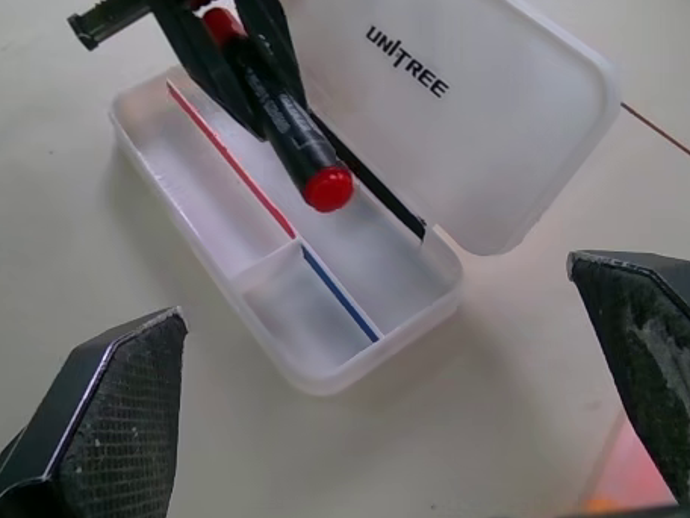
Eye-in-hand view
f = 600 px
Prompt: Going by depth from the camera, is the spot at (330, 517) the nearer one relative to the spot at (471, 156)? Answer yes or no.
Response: Yes.

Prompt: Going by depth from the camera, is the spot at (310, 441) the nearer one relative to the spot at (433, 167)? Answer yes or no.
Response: Yes.

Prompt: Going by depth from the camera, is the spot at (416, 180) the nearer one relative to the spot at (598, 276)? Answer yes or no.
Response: No.

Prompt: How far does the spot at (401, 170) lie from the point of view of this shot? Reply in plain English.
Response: Depth: 272 millimeters.

